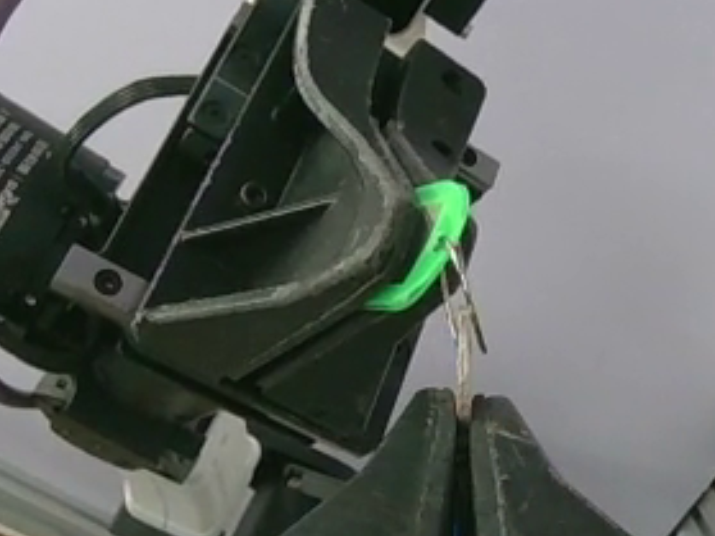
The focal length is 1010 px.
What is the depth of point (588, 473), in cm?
82.3
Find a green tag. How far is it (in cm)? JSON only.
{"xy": [444, 201], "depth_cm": 15.7}
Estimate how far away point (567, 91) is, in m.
0.723
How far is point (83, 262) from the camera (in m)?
0.212
